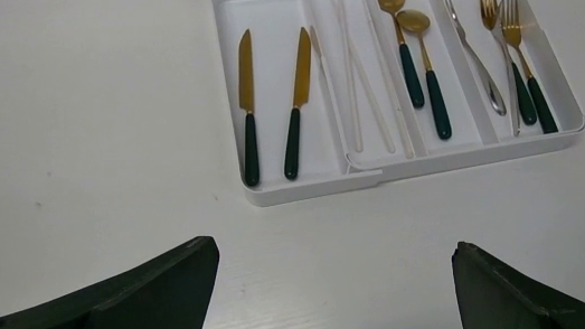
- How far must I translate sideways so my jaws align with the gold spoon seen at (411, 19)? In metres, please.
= right 0.075
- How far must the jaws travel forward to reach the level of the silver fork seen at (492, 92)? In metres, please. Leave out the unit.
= 0.336
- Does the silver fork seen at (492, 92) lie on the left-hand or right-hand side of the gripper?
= right
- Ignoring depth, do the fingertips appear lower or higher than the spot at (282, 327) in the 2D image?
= higher
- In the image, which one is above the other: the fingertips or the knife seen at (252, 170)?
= the knife seen at (252, 170)
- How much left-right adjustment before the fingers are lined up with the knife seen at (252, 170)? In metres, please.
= left 0.095
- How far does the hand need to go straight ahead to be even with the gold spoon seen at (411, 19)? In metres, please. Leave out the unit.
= 0.418
